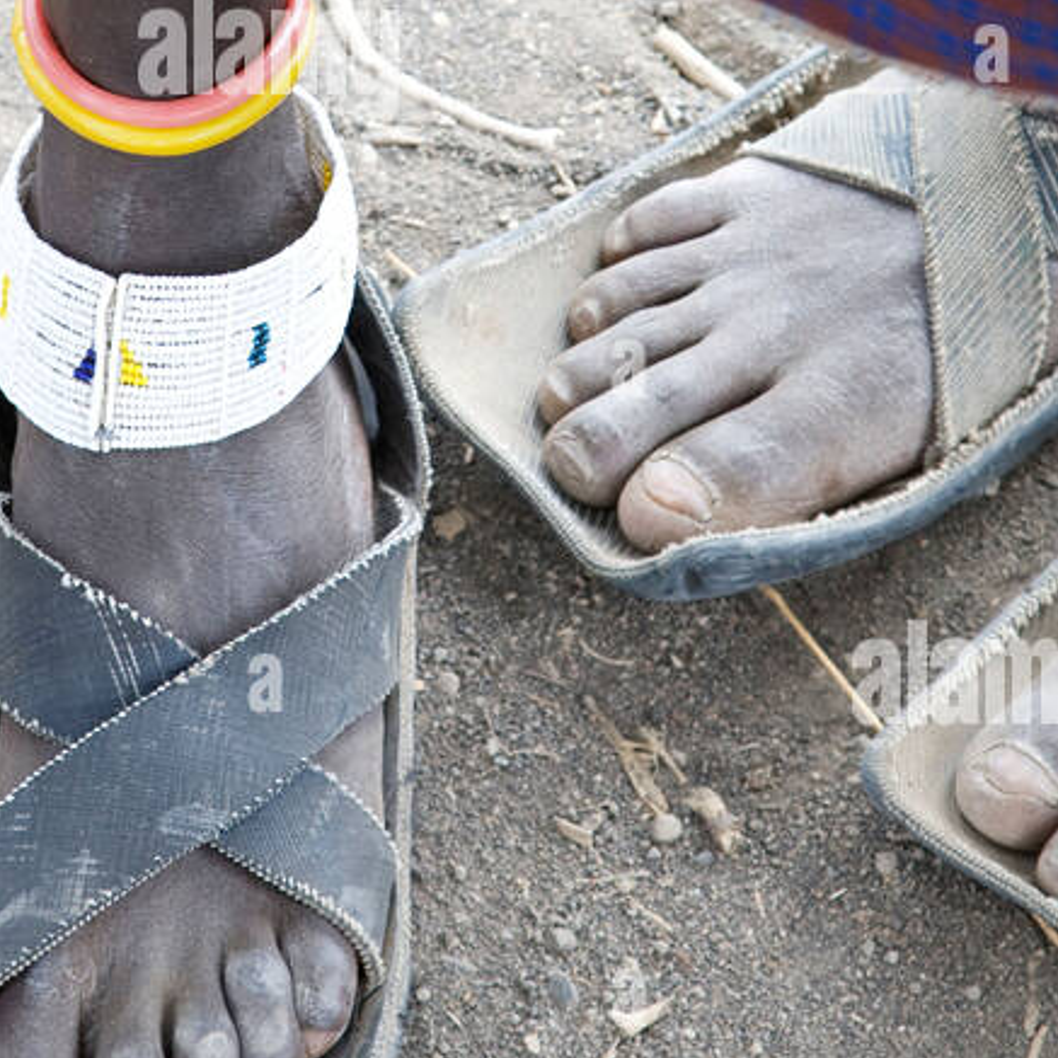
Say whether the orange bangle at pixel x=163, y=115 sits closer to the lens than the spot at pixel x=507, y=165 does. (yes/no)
yes
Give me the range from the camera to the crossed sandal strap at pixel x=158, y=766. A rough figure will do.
~78 centimetres
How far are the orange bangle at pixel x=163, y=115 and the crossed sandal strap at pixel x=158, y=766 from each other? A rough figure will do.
~15 centimetres
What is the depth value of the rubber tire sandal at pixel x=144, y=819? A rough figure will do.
~78 centimetres
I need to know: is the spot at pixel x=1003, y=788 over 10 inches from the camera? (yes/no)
yes
